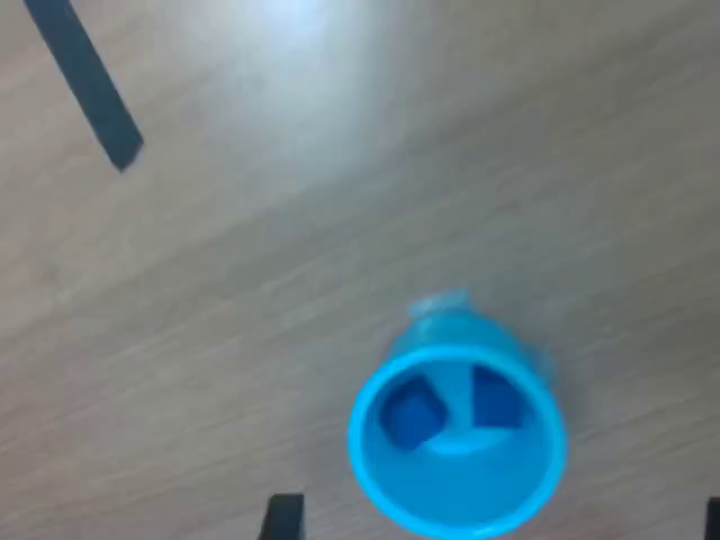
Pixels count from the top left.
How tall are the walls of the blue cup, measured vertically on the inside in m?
0.06
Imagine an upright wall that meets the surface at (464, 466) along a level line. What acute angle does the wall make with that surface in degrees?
3
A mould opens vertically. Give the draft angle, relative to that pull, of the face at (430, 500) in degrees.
0
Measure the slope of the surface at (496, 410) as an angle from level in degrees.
12
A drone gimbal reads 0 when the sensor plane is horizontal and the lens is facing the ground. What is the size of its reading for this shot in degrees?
19
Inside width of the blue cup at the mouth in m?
0.09
